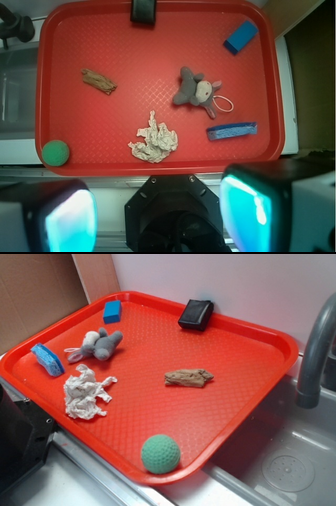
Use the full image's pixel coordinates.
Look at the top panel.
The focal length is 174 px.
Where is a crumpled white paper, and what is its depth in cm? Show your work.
Position in the image: (153, 140)
Endpoints: (137, 157), (166, 127)
Size in the image = sqrt((166 - 137)**2 + (157 - 127)**2) = 42 px
True size ~ 6.7 cm
Distance = focal length * true size / size in the image = 174 * 6.7 / 42 = 27.8 cm
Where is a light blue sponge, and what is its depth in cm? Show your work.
Position in the image: (231, 130)
Endpoints: (207, 134), (256, 126)
Size in the image = sqrt((256 - 207)**2 + (134 - 126)**2) = 50 px
True size ~ 7.9 cm
Distance = focal length * true size / size in the image = 174 * 7.9 / 50 = 27.5 cm
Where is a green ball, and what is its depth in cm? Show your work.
Position in the image: (55, 152)
Endpoints: (41, 153), (69, 153)
Size in the image = 69 - 41 = 28 px
True size ~ 4.0 cm
Distance = focal length * true size / size in the image = 174 * 4.0 / 28 = 24.9 cm
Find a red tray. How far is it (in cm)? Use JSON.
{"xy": [158, 169], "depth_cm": 26.4}
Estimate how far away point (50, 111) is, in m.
0.280
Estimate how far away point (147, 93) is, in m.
0.286
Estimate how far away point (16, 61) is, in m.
0.286
